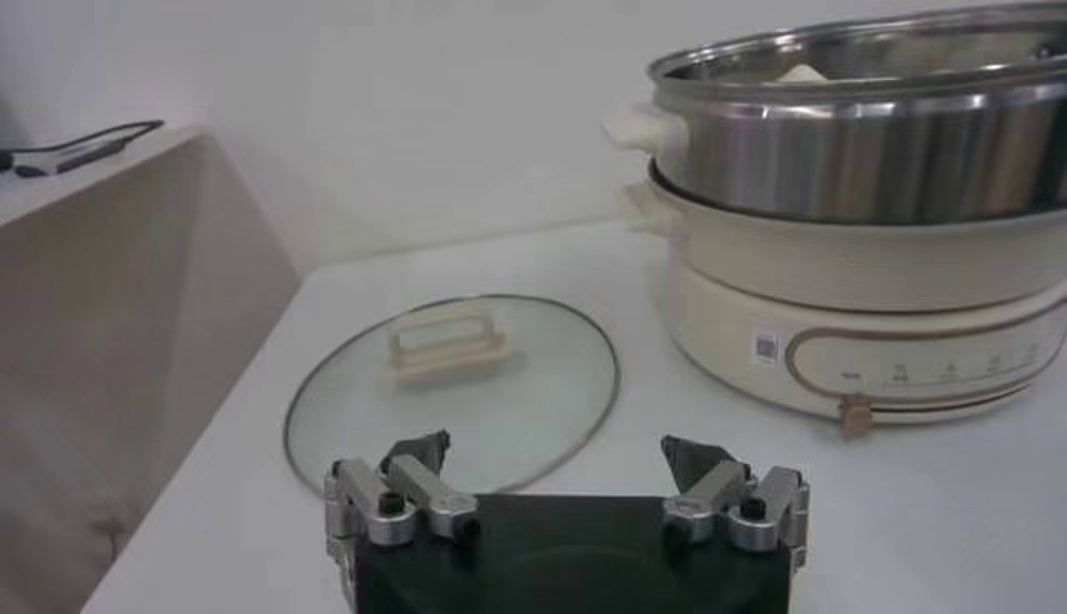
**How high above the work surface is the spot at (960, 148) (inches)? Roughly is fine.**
7

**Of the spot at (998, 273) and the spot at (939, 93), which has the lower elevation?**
spot at (998, 273)

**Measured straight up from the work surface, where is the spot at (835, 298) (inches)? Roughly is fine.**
4

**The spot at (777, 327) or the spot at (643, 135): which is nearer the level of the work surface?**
spot at (777, 327)

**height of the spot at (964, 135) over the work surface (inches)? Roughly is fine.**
8

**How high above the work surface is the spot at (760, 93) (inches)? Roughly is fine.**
9

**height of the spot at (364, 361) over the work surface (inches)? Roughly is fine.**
0

